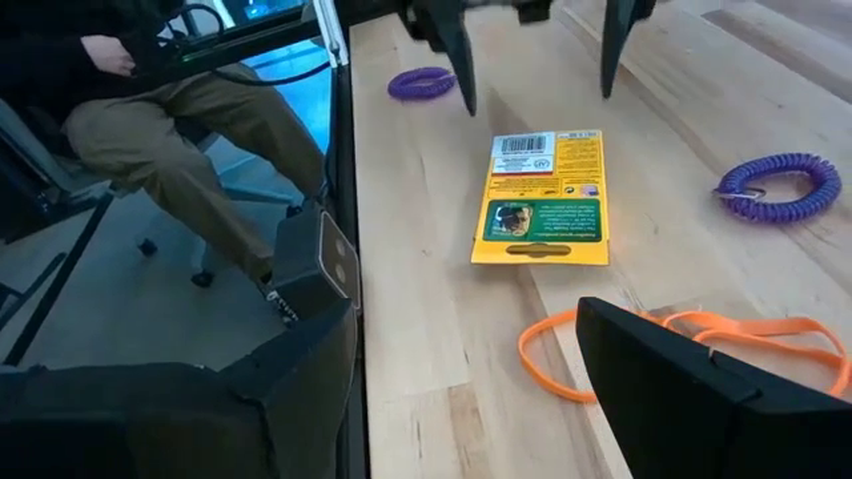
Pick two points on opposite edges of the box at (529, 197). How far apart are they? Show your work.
Physical size: about 7.0 cm
Edge pixels: (483, 197), (606, 197)
Size in pixels = 606 - 483 = 123 px
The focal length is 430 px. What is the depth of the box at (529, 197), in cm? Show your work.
Depth = focal length * physical size / size in pixels = 430 * 7.0 / 123 = 24.5 cm
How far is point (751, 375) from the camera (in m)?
0.066
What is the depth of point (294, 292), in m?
0.200
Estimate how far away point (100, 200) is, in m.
2.062
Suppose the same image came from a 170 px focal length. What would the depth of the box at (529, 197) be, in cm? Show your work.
Depth = focal length * physical size / size in pixels = 170 * 7.0 / 123 = 9.7 cm
